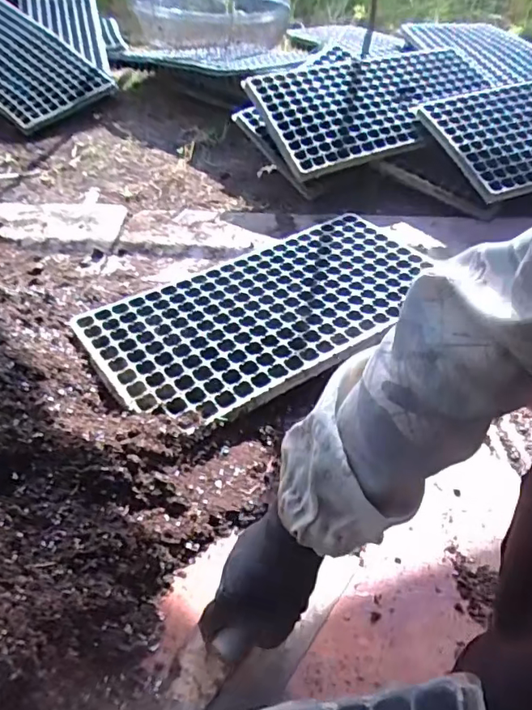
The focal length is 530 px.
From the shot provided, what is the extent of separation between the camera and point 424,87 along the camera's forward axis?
116.5 centimetres

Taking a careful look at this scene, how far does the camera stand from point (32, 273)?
884 millimetres

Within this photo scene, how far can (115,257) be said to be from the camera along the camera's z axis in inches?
36.36

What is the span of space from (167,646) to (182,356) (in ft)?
1.090

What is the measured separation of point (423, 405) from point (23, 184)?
1123 mm

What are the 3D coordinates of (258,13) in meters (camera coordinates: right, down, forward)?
(-0.022, -1.117, 1.772)

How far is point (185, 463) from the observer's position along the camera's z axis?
1.898ft

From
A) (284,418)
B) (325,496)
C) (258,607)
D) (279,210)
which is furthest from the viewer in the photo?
(279,210)

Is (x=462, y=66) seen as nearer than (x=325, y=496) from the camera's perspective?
No

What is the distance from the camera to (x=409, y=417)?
0.315m

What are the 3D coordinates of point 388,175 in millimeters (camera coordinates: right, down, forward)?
(241, -353, 1051)

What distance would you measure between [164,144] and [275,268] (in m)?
0.682

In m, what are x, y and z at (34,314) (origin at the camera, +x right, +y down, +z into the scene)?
(-0.303, -0.053, 0.707)

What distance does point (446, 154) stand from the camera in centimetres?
104.2

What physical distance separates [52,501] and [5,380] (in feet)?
0.494

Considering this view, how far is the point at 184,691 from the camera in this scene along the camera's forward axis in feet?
1.410

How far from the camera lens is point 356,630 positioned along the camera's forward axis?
46.9cm

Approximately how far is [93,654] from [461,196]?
3.181ft

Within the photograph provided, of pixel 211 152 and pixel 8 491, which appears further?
pixel 211 152

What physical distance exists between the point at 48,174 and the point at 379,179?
2.357 ft

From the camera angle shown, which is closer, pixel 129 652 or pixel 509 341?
pixel 509 341

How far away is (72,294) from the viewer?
78.4cm

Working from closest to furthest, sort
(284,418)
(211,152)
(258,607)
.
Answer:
(258,607), (284,418), (211,152)
